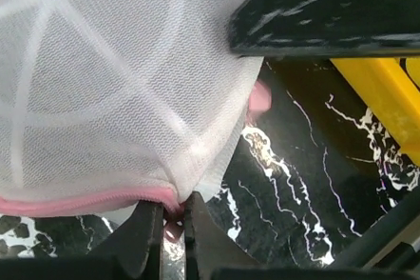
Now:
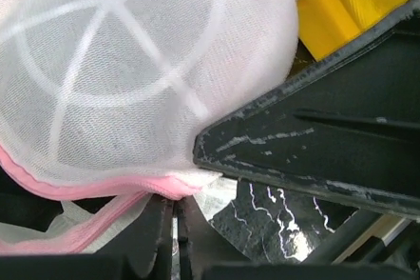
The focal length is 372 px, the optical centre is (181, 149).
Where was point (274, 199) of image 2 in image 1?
[299, 201]
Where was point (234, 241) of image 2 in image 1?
[260, 241]
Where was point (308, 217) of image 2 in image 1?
[334, 220]
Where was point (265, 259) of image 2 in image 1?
[291, 261]
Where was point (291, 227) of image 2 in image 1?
[316, 229]
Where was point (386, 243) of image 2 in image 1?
[416, 249]
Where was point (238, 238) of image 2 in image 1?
[264, 239]
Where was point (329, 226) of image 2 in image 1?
[355, 230]
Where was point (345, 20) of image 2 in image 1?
hidden
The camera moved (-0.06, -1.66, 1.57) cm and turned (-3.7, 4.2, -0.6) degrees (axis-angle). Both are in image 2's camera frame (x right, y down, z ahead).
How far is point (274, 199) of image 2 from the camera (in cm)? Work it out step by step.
Match in image 1: (299, 201)
Lens distortion: small
With the camera's turn undone = (299, 201) rotated by (3.7, -4.2, 0.6) degrees = (269, 177)
Shift in y = 177 - 199 = -22 px
Pixels from centre = 177 - 149 = 28 px
Depth = (focal length * move down - pixels from centre * move ahead) / shift = (372 * (-1.66) - 28 * 1.57) / (-22) = (-617.52 - 43.96) / (-22) = -661.48 / (-22) = 30.1 cm
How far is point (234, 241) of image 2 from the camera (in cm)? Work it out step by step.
Match in image 1: (260, 241)
Lens distortion: small
With the camera's turn undone = (260, 241) rotated by (3.7, -4.2, 0.6) degrees = (230, 216)
Shift in y = 216 - 241 = -25 px
Pixels from centre = 216 - 149 = 67 px
Depth = (focal length * move down - pixels from centre * move ahead) / shift = (372 * (-1.66) - 67 * 1.57) / (-25) = (-617.52 - 105.19) / (-25) = -722.71 / (-25) = 28.9 cm
